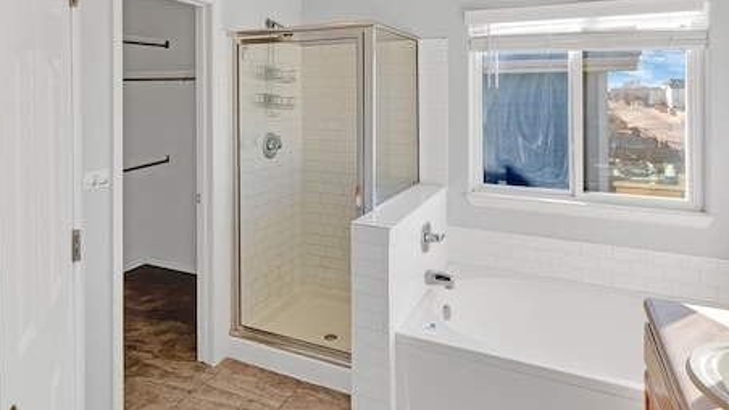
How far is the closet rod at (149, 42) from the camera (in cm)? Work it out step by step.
Edge pixels: (122, 39), (170, 44)
Actual size ~ 38.6 cm
Apparent size = sqrt((170 - 122)**2 + (44 - 39)**2) = 48 px
Focal length ~ 510 px
Distance = focal length * actual size / apparent size = 510 * 38.6 / 48 = 410.1 cm
